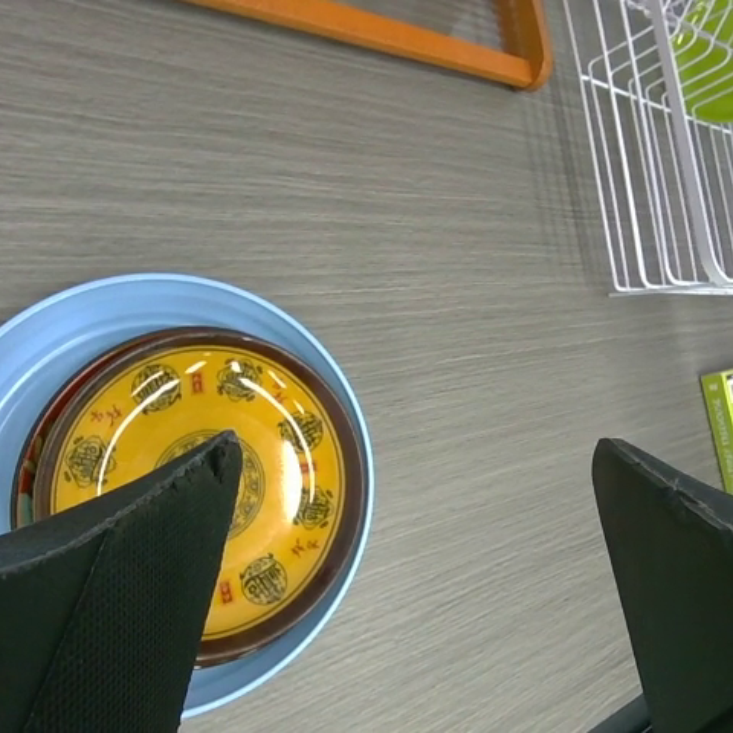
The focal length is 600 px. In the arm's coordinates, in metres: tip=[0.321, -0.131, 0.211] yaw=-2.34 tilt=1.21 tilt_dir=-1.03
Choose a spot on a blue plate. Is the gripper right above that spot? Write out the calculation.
Blue plate: pixel (0, 388)
Going straight down, the gripper lands at: (203, 485)
Error right in the picture ≈ -0.091 m
Error up in the picture ≈ 0.035 m
Picture right, in the arm's axes = (cos(yaw), sin(yaw)) = (cos(-2.34), sin(-2.34)) = (-0.696, -0.718)
Picture up, in the arm's axes = (-sin(yaw), cos(yaw)) = (0.718, -0.696)
Move = error right × picture right + error up × picture up = -0.091 × (-0.696, -0.718) + 0.035 × (0.718, -0.696) = (0.088, 0.041) m
Target = tip + move = (0.321, -0.131) + (0.088, 0.041) = (0.409, -0.090) m
Distance to move = √(0.088² + 0.041²) = 0.097 m
Lined up (within 0.02 m)? 0.097 ≥ 0.02, so no
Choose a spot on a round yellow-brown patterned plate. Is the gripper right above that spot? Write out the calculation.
Round yellow-brown patterned plate: pixel (184, 388)
Going straight down, the gripper lands at: (203, 485)
Error right in the picture ≈ -0.019 m
Error up in the picture ≈ 0.044 m
Picture right, in the arm's axes = (cos(yaw), sin(yaw)) = (cos(-2.34), sin(-2.34)) = (-0.696, -0.718)
Picture up, in the arm's axes = (-sin(yaw), cos(yaw)) = (0.718, -0.696)
Move = error right × picture right + error up × picture up = -0.019 × (-0.696, -0.718) + 0.044 × (0.718, -0.696) = (0.045, -0.017) m
Target = tip + move = (0.321, -0.131) + (0.045, -0.017) = (0.366, -0.148) m
Distance to move = √(0.045² + (-0.017)²) = 0.048 m
Lined up (within 0.02 m)? 0.048 ≥ 0.02, so no
